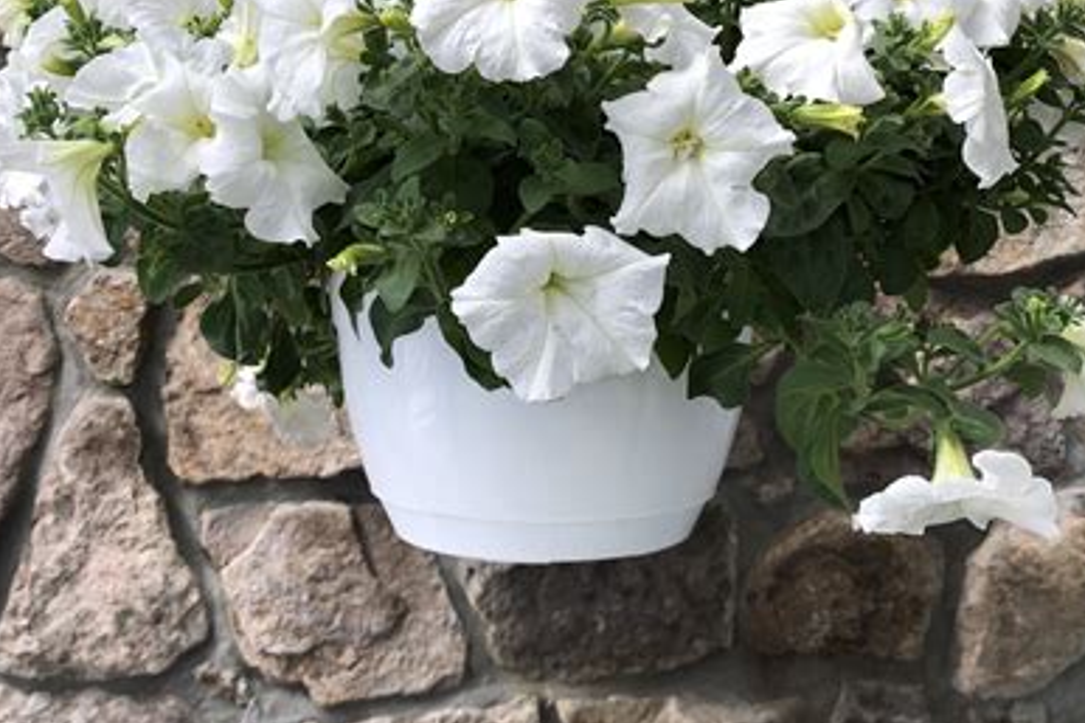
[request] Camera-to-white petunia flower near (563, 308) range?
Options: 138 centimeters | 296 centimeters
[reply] 138 centimeters
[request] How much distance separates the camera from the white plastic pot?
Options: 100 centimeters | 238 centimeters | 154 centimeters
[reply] 154 centimeters
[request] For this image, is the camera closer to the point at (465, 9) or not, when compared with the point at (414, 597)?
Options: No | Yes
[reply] Yes
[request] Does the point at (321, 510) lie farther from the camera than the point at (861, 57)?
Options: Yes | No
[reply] Yes
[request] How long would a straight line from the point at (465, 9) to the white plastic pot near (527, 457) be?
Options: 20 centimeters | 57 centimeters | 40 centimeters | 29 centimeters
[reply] 29 centimeters
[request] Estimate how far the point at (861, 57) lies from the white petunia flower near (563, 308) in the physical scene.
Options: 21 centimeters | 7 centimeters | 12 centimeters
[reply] 21 centimeters
